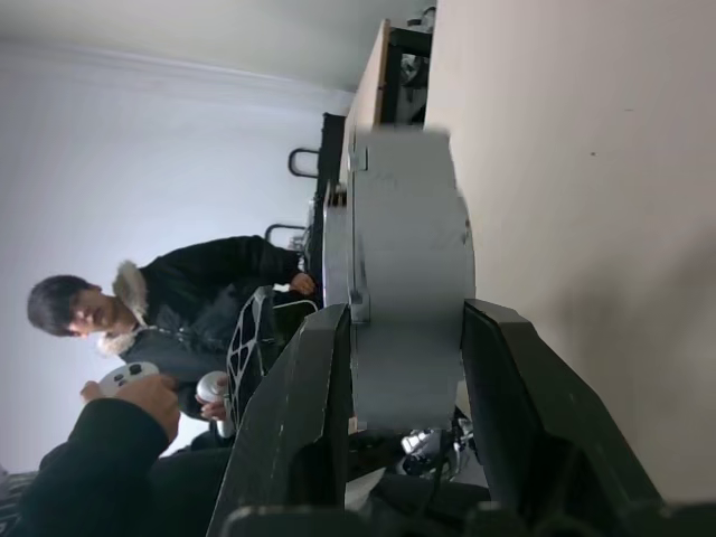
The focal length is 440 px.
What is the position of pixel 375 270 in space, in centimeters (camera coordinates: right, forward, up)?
(0.5, 9.4, 0.0)

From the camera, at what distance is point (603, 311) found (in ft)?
0.707

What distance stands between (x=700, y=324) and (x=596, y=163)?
100mm

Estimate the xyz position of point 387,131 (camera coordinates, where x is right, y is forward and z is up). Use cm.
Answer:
(0.9, 11.7, 3.7)

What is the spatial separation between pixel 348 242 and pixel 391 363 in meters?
0.029

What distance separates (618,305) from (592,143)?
8.9 cm

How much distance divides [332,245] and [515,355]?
0.058 m

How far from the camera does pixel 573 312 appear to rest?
0.788 ft

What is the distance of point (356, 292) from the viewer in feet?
0.307

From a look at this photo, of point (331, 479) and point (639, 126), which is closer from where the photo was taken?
point (331, 479)

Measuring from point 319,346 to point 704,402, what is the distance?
163 mm

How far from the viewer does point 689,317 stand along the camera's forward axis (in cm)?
16.8

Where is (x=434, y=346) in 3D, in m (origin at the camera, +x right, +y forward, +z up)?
(0.018, 0.098, -0.017)

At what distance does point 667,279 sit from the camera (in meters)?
0.179

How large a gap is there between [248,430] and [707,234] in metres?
0.183

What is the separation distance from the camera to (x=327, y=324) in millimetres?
83

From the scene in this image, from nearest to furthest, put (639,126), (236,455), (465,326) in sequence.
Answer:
1. (236,455)
2. (465,326)
3. (639,126)

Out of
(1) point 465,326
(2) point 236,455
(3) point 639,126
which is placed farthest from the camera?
(3) point 639,126

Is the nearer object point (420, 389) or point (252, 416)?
point (252, 416)

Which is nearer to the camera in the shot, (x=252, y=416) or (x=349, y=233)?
(x=252, y=416)

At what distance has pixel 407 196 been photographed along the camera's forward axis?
101 mm

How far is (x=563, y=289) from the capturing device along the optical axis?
0.251 metres

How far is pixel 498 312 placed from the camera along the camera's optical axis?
0.283 feet
